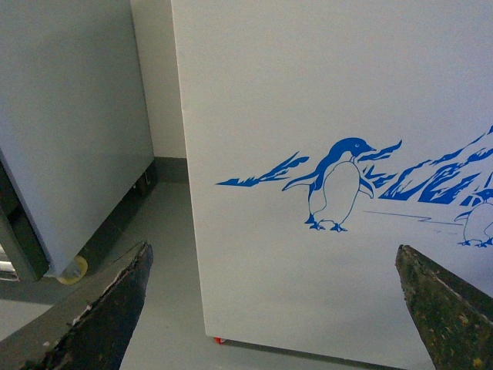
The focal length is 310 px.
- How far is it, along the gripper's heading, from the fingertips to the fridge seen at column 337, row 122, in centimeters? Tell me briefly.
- The fridge seen at column 337, row 122: 22.4 centimeters.
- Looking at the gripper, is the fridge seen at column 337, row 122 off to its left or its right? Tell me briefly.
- Confirmed: right.
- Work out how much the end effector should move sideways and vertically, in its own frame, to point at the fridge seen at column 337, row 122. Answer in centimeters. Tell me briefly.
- Go 8.4 centimeters to the right and 2.7 centimeters down.
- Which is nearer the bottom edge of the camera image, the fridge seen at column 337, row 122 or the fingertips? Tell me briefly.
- The fingertips are nearer the bottom of the camera image than the fridge seen at column 337, row 122.
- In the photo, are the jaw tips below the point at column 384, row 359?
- No.
